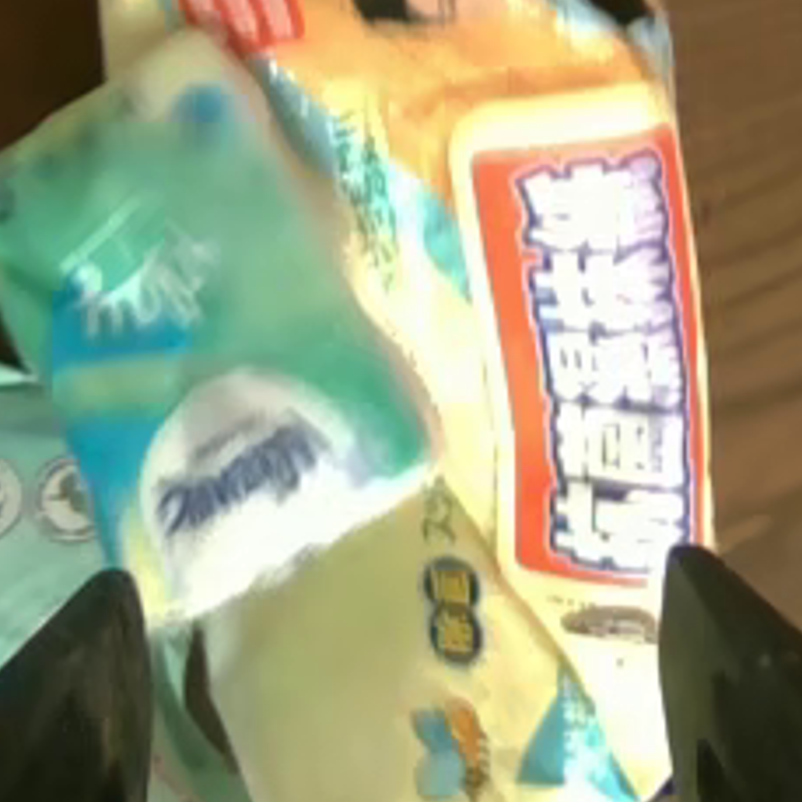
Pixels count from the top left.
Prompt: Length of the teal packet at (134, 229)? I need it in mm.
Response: 70 millimeters.

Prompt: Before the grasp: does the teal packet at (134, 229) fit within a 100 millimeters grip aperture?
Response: Yes.

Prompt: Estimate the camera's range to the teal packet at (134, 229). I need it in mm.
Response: 155 millimeters.

